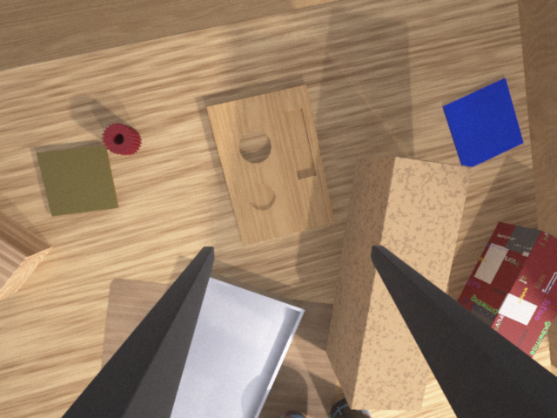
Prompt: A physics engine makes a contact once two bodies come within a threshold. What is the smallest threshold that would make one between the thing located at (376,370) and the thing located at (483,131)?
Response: approximately 2.2 inches

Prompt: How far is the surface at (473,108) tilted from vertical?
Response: approximately 90°

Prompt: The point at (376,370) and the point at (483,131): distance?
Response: approximately 12.0 inches

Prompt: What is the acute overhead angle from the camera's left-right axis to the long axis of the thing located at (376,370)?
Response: approximately 83°

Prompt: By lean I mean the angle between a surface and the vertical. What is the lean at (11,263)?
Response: approximately 90°

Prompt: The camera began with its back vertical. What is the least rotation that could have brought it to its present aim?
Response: approximately 80°

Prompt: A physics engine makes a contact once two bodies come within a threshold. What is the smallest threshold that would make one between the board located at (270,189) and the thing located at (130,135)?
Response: approximately 3.0 inches

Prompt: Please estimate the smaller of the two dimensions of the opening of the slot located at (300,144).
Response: approximately 0.9 inches

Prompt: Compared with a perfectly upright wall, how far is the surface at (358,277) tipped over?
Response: approximately 0°

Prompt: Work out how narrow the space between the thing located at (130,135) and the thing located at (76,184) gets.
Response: approximately 0.3 inches

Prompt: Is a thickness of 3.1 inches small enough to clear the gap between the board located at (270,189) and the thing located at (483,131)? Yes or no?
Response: yes

